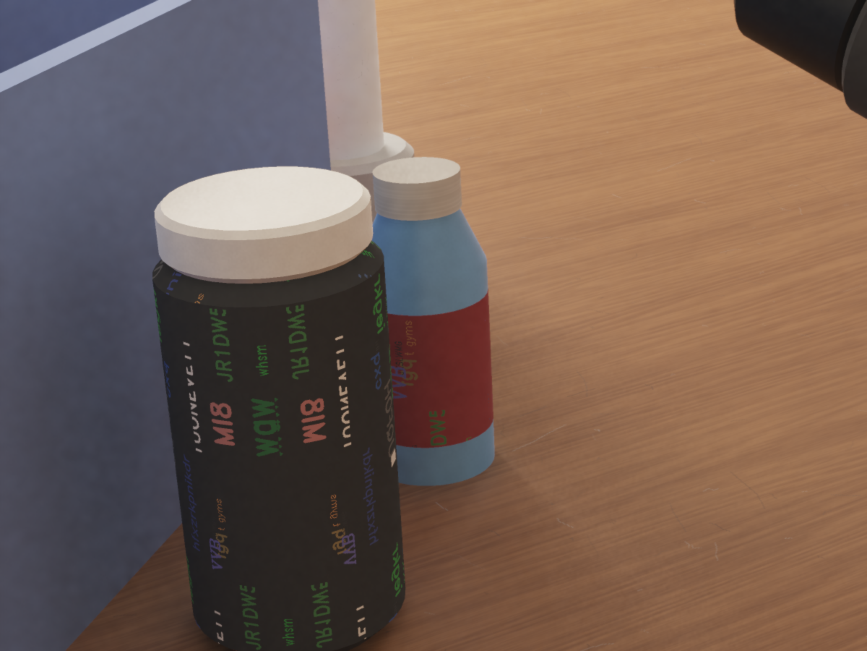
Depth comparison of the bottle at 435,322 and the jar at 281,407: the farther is the bottle.
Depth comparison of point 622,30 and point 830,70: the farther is point 622,30.
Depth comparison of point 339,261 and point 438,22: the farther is point 438,22.
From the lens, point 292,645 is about 0.487 m away.
